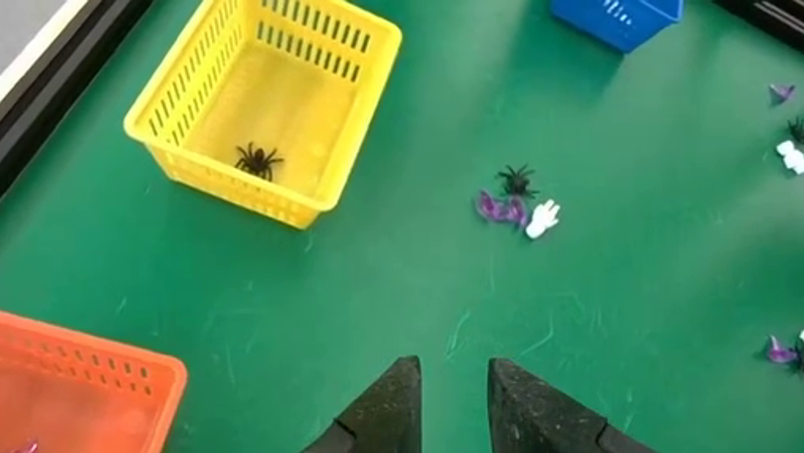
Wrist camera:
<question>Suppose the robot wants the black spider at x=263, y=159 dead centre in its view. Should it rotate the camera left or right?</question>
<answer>left</answer>
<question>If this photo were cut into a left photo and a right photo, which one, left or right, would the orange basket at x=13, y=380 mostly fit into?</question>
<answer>left</answer>
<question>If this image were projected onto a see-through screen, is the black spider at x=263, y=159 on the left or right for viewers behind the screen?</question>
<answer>right</answer>
